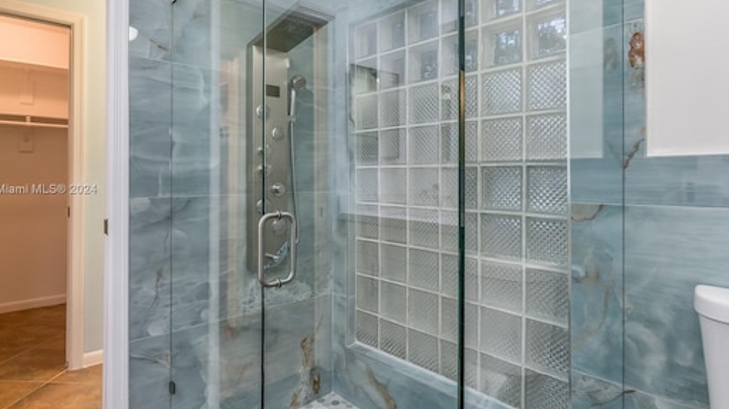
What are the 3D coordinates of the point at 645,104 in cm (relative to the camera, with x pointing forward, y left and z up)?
(119, -83, 30)

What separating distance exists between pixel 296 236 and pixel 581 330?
1.12 m

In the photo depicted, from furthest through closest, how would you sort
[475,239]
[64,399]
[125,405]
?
[64,399] > [125,405] > [475,239]

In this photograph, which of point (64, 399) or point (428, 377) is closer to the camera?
point (428, 377)

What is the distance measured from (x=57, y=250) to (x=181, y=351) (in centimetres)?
268

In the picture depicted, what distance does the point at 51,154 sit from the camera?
3597mm

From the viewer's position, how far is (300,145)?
1777 millimetres

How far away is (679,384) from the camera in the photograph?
45.2 inches

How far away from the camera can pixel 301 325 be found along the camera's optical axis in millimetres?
1847

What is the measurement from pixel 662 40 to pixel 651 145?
304mm

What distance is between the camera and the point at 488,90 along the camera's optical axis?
1481 mm

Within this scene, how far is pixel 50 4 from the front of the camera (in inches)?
94.0

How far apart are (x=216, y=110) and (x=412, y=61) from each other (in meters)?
0.89

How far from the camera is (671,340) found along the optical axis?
3.80ft

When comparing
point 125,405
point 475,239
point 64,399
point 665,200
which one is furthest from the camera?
point 64,399

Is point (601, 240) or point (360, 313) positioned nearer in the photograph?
point (601, 240)

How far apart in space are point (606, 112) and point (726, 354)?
71 cm

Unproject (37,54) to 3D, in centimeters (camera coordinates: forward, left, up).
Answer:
(320, 256, 118)

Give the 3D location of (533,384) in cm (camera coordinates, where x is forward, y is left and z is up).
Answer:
(145, -59, -63)

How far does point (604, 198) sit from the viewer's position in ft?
4.16

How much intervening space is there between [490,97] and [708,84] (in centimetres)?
62

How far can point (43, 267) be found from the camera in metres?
3.63

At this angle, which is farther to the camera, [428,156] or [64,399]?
[64,399]
